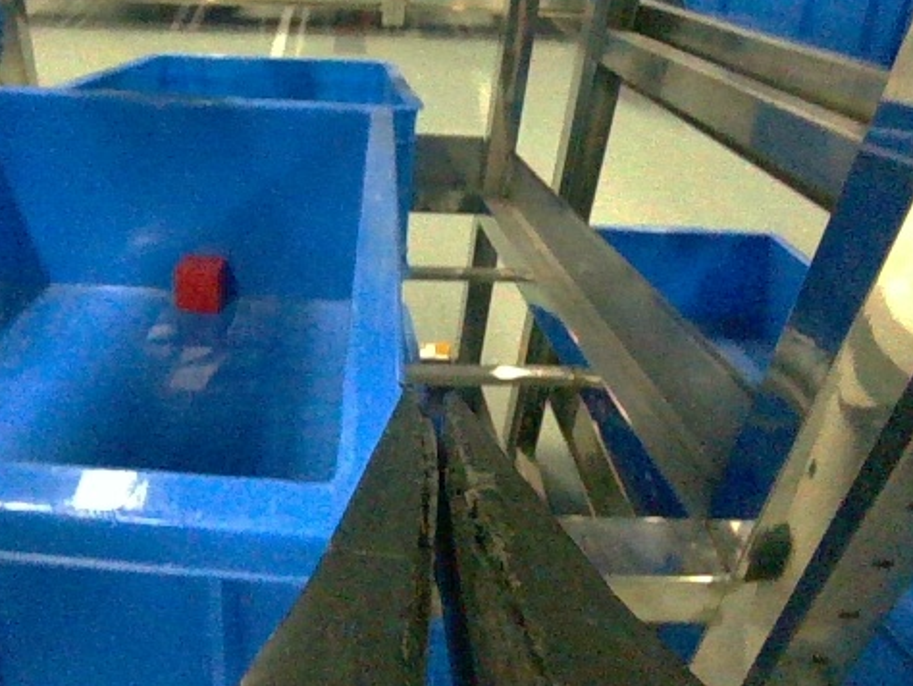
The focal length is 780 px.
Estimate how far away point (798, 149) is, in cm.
54.1
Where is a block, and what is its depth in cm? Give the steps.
Location: (203, 280)
Endpoints: (203, 255), (203, 315)
Apparent size = 315 - 255 = 60 px
Real size ≈ 4.9 cm
Distance from the camera = focal length × real size / apparent size = 780 × 4.9 / 60 = 63.7 cm
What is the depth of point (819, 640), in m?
0.495
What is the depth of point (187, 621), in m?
0.194
